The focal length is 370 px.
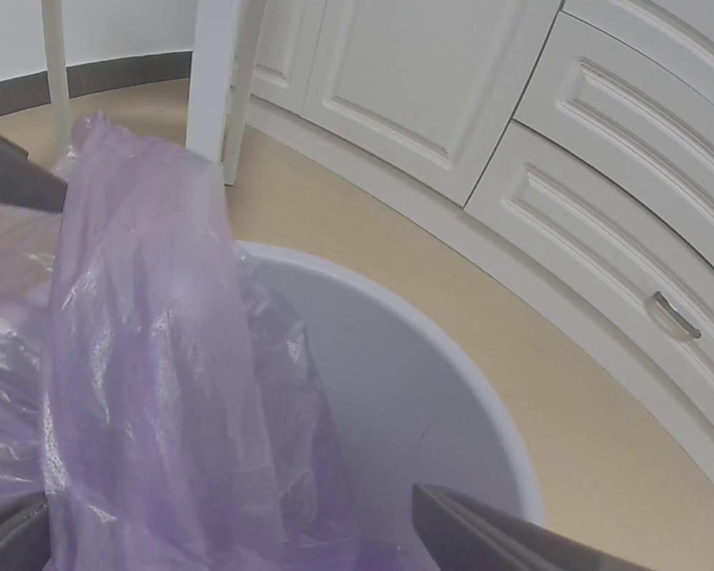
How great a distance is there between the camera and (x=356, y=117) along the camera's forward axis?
2.387ft

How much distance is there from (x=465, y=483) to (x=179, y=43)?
4.386 feet

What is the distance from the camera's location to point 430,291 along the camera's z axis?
62.5 cm

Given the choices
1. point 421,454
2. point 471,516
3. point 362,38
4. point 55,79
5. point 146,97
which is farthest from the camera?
point 146,97

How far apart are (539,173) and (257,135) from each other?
2.021ft

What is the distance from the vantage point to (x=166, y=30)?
92.2 cm

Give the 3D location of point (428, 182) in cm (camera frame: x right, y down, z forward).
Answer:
(13.8, -19.1, 71.3)

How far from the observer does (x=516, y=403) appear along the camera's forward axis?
516 mm

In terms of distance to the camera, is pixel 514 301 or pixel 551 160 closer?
pixel 551 160

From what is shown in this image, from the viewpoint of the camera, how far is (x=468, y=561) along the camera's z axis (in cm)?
7.1

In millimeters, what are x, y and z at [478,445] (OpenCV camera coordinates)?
(56, 68, 159)

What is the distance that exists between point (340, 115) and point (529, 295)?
501 mm

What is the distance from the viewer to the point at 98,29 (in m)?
0.74

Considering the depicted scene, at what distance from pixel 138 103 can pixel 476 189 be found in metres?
0.86

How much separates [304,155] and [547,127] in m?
0.51

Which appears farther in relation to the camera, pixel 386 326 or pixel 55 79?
pixel 55 79

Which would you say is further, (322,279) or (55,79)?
(55,79)

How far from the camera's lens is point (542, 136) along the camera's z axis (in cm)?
57.0

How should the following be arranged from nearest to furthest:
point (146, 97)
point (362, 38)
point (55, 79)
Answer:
point (55, 79) → point (362, 38) → point (146, 97)

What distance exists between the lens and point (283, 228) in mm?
610

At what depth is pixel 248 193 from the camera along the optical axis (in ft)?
2.15

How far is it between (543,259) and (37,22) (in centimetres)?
124.2

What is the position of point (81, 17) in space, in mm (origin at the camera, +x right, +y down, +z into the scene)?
(-665, -751, 683)
